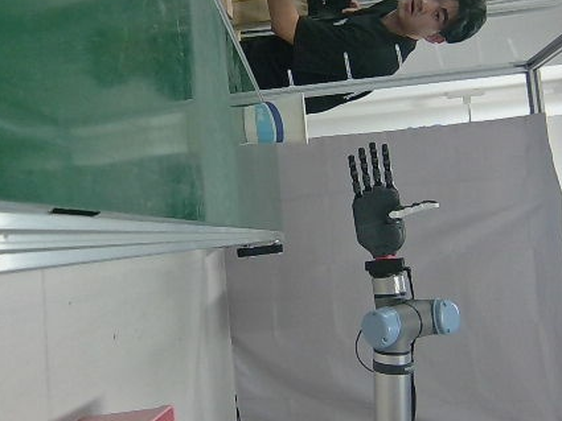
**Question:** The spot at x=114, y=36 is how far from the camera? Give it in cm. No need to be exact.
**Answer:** 29 centimetres

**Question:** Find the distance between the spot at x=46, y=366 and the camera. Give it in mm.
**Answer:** 627 millimetres

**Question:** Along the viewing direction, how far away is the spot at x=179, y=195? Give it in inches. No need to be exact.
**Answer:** 16 inches

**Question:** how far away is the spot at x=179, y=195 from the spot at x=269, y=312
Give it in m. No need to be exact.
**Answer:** 1.43 metres

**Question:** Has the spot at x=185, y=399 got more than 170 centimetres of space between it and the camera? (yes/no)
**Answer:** No

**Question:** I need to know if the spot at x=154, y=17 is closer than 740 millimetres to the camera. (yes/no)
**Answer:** Yes

